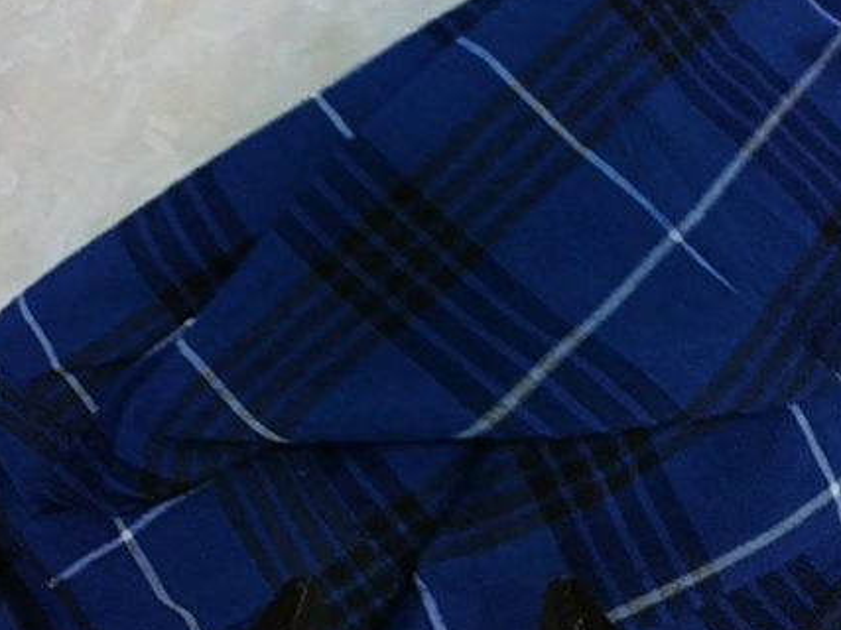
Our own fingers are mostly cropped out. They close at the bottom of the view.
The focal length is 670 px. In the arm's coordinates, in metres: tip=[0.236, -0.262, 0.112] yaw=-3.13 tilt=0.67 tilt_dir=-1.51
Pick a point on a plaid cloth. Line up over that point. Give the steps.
Plaid cloth: at (646, 284)
Going straight down, the gripper lands at: (445, 523)
Offset right in the picture: about 0.059 m
Offset up in the picture: about 0.068 m
Picture right, in the arm's axes = (cos(yaw), sin(yaw)) = (cos(-3.13), sin(-3.13)) = (-1.000, -0.012)
Picture up, in the arm's axes = (-sin(yaw), cos(yaw)) = (0.012, -1.000)
Move = offset right * picture right + offset up * picture up = 0.059 * (-1.000, -0.012) + 0.068 * (0.012, -1.000) = (-0.058, -0.069) m
Target = tip + move = (0.236, -0.262) + (-0.058, -0.069) = (0.178, -0.331) m
Length of the move = sqrt((-0.058)^2 + (-0.069)^2) = 0.090 m
Lined up before moving (within 0.02 m)? 0.090 >= 0.02, so no
